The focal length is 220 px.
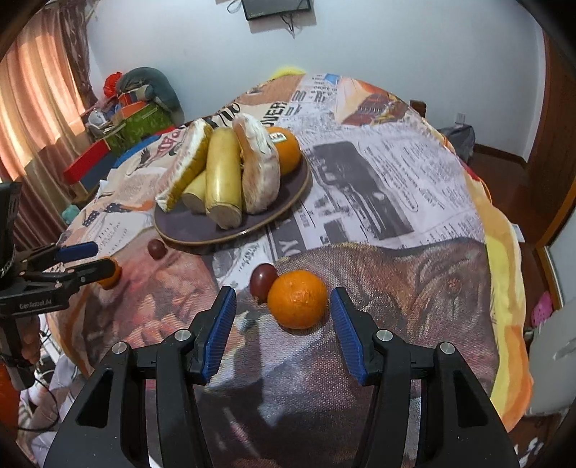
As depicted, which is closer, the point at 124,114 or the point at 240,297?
the point at 240,297

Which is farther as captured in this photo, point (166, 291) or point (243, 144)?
point (243, 144)

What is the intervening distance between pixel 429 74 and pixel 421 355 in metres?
1.674

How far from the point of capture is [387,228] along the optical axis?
0.186 m

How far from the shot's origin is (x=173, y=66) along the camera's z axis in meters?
1.133

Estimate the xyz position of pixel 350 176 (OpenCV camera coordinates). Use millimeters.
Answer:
(77, -71, 236)

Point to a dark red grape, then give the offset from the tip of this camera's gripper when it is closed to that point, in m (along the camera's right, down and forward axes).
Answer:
(263, 283), offset (-0.014, -0.006, 0.022)

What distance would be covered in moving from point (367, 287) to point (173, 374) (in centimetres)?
13.6

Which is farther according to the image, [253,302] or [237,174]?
[237,174]

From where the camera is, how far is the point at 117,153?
129.1cm

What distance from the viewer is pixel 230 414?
100 millimetres

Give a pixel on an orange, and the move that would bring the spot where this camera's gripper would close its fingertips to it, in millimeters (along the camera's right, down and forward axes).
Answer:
(288,151), offset (6, -128, 92)

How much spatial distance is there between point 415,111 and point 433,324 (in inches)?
22.56

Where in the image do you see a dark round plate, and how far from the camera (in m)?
(187,225), 0.225 m

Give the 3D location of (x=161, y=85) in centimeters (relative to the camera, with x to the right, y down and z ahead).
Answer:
(-88.7, -113.1, 116.7)

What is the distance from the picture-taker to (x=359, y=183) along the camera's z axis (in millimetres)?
227

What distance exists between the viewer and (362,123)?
0.345 metres

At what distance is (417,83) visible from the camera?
99.2 centimetres

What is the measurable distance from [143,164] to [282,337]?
17.20 inches

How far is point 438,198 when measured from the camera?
0.207m
